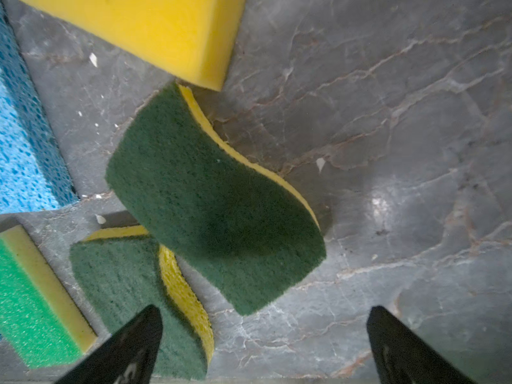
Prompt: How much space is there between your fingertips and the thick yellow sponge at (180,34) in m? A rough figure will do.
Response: 0.11m

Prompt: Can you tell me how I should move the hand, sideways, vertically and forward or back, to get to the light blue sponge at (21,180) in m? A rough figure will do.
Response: 0.16m left, then 0.03m up, then 0.07m forward

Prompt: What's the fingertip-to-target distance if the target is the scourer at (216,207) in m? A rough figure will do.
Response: 0.05m

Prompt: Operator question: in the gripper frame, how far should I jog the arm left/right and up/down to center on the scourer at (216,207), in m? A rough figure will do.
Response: 0.02m left, then 0.03m up

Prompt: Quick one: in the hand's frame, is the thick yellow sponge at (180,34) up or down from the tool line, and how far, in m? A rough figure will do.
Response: 0.10m up

